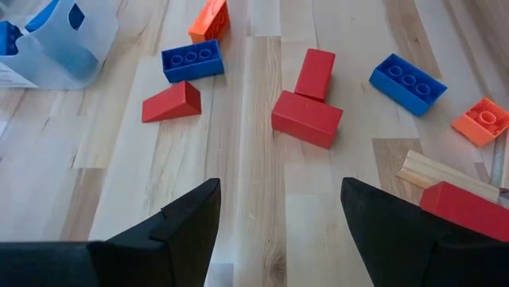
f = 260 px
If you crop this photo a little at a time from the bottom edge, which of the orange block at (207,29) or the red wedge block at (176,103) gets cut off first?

the red wedge block

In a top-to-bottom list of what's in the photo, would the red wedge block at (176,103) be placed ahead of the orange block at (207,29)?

no

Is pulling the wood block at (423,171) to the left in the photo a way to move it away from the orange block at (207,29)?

no

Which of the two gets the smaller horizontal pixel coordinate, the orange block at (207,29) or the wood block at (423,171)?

the orange block

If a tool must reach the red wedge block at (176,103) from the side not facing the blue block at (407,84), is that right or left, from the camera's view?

left

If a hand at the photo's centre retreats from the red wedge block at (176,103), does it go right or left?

right

